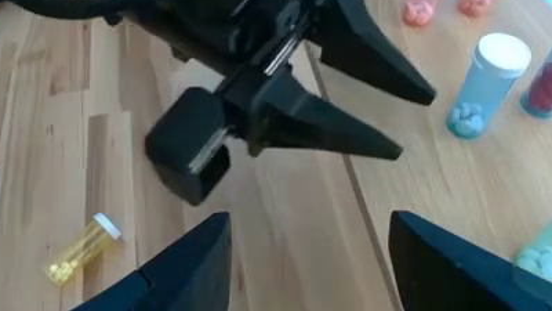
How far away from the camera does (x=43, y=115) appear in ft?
1.526

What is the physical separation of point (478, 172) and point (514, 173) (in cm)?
2.1

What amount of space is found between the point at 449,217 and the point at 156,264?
20.3cm

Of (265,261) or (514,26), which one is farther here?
(265,261)

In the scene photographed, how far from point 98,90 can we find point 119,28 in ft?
0.333

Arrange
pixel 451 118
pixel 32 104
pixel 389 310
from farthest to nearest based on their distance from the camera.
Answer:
1. pixel 32 104
2. pixel 389 310
3. pixel 451 118

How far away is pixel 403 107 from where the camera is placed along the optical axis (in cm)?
28.6

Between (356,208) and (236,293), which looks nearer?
(236,293)

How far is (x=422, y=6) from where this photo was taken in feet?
1.053

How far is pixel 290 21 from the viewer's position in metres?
0.233

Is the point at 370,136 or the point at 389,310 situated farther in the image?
the point at 389,310

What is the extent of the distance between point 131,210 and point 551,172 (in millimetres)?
328

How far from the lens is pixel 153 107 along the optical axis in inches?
18.61

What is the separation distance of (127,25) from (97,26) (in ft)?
0.122

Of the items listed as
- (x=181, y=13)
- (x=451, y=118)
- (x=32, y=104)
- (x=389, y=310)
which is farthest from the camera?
(x=32, y=104)

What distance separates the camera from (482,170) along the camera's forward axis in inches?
10.26

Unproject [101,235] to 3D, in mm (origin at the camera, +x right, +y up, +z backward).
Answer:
(-148, -68, -378)

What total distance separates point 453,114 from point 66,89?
0.403m

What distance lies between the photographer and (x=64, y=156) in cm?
43.6

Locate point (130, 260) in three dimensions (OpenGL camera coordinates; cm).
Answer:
(-12.3, -8.9, -37.9)

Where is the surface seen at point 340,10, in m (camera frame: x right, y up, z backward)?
(0.035, 0.080, -0.246)

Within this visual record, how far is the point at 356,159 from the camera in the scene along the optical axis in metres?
0.262

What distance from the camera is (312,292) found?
14.39 inches
